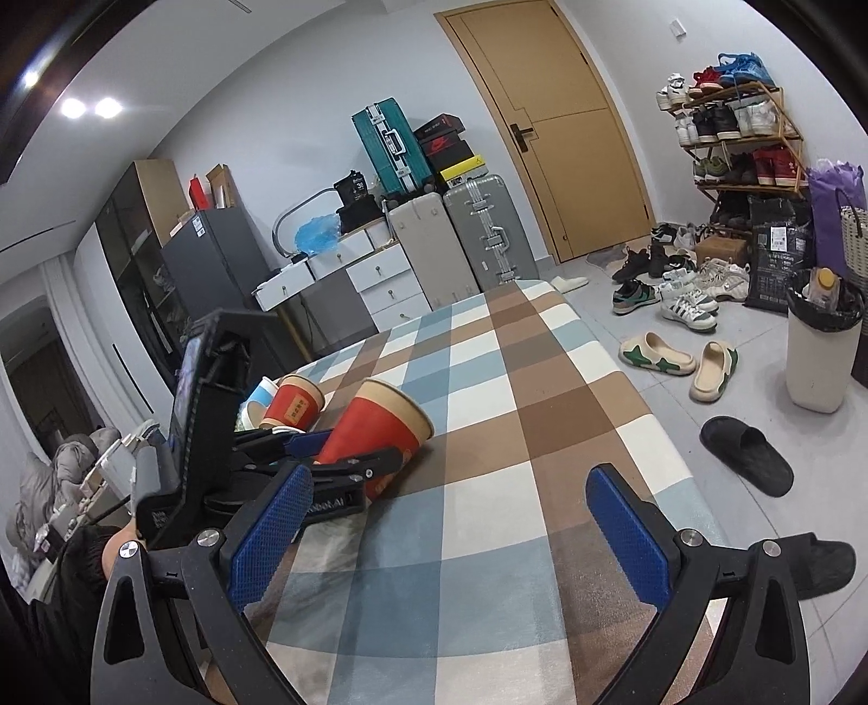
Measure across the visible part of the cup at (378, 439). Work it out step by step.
Real size: about 6.2 cm
Opposite edges: (341, 415), (409, 459)
Apparent size = sqrt((409 - 341)^2 + (459 - 415)^2) = 81 px
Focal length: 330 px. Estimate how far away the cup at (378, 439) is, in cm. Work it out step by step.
Distance from the camera = focal length * real size / apparent size = 330 * 6.2 / 81 = 25.3 cm
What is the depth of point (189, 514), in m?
0.11
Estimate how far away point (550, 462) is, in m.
0.22
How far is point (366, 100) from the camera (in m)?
1.69
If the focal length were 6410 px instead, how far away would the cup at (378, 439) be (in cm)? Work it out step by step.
Distance from the camera = focal length * real size / apparent size = 6410 * 6.2 / 81 = 490.6 cm
